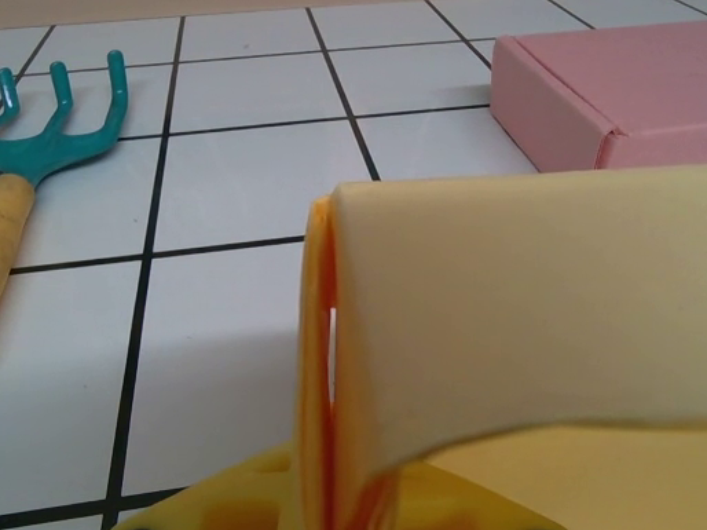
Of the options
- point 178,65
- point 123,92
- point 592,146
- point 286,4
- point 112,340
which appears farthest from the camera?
point 286,4

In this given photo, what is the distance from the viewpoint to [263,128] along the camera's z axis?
0.947ft

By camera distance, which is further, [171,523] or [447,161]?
[447,161]

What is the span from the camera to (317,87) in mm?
328

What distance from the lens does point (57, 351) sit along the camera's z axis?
0.569ft

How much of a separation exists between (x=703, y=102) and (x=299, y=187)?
0.17m

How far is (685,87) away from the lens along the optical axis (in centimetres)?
22.8

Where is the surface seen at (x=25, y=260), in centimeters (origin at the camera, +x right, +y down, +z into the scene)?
(-12.8, -0.2, 20.7)

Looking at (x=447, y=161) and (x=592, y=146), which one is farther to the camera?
(x=447, y=161)

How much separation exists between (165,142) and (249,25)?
0.590 ft

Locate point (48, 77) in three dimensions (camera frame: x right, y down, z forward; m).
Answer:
(-0.195, -0.120, 0.341)

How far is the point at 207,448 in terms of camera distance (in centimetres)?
14.9

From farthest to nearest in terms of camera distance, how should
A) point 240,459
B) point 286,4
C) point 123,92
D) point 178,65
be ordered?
point 286,4, point 178,65, point 123,92, point 240,459

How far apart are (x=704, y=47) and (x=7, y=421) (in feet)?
1.05

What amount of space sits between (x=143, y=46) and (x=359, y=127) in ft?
0.64

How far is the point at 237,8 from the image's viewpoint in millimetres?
460

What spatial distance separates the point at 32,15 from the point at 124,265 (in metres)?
0.35

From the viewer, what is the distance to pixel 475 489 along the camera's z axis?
0.07 m

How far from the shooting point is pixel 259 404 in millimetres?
160

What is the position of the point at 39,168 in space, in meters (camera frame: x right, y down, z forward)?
(-0.146, -0.045, 0.246)

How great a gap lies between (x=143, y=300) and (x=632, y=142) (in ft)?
0.61

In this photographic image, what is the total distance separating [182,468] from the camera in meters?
0.14

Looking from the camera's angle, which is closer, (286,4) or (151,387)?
(151,387)
